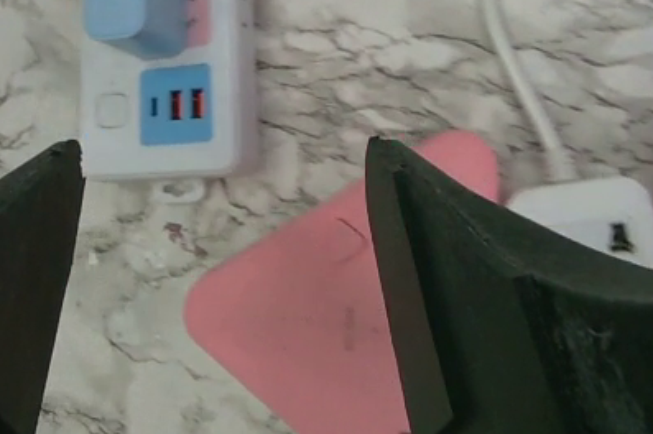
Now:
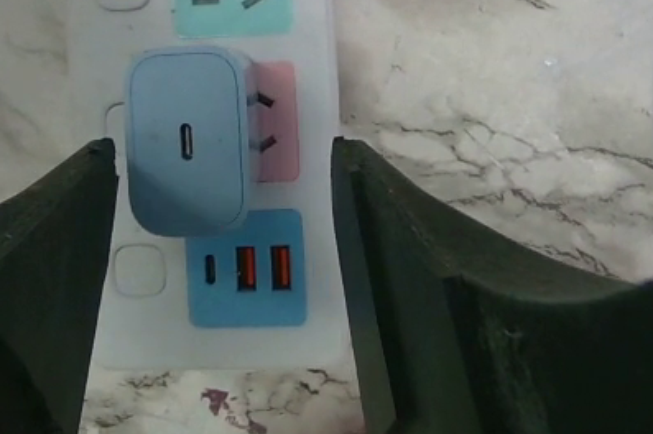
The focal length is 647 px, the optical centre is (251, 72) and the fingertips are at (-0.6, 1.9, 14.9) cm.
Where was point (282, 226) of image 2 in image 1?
[199, 75]
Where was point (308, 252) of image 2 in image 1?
[214, 91]
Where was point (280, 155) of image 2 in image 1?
[198, 29]
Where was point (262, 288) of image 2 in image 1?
[185, 117]
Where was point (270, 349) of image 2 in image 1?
[190, 157]
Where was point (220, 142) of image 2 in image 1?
out of view
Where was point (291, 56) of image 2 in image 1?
out of view
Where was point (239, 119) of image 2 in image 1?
out of view
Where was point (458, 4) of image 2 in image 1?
out of view
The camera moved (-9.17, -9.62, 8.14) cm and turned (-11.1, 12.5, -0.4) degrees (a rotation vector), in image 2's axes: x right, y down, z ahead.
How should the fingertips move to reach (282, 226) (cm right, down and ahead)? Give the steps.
Same point in image 1: (199, 75)
Lens distortion: small
Without the rotation = (199, 75) rotated by (11.1, -12.5, 0.4) degrees = (50, -56)
Shift in y = -56 − 226 = -282 px
Pixels from centre = -56 − 72 = -128 px
Depth = (focal length × move down − pixels from centre × move ahead) / shift = (647 × (-9.62) − (-128) × 8.14) / (-282) = (-6224.14 − (-1041.92)) / (-282) = -5182.22 / (-282) = 18.4 cm
Right of the camera = (x − centre x) × depth / focal length = (282 − 251) × 18.4 / 647 = 0.9 cm
Down from the camera = (y − centre y) × depth / focal length = (226 − 72) × 18.4 / 647 = 4.4 cm
From the fingertips = (right, down, depth) − fingertips = (0.9, 4.4, 18.4) − (-0.6, 1.9, 14.9) = (1.5, 2.5, 3.5) cm
Between the fingers? no
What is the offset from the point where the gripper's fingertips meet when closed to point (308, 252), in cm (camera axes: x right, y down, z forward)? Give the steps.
Same point in image 1: (214, 91)
Lens distortion: small
Without the rotation = (214, 91) rotated by (11.1, -12.5, 0.4) degrees = (67, -38)
Shift in y = -38 − 252 = -290 px
Pixels from centre = -38 − 72 = -110 px
Depth = (focal length × move down − pixels from centre × move ahead) / shift = (647 × (-9.62) − (-110) × 8.14) / (-290) = (-6224.14 − (-895.4)) / (-290) = -5328.74 / (-290) = 18.4 cm
Right of the camera = (x − centre x) × depth / focal length = (308 − 251) × 18.4 / 647 = 1.6 cm
Down from the camera = (y − centre y) × depth / focal length = (252 − 72) × 18.4 / 647 = 5.1 cm
From the fingertips = (right, down, depth) − fingertips = (1.6, 5.1, 18.4) − (-0.6, 1.9, 14.9) = (2.2, 3.2, 3.5) cm
Between the fingers? no
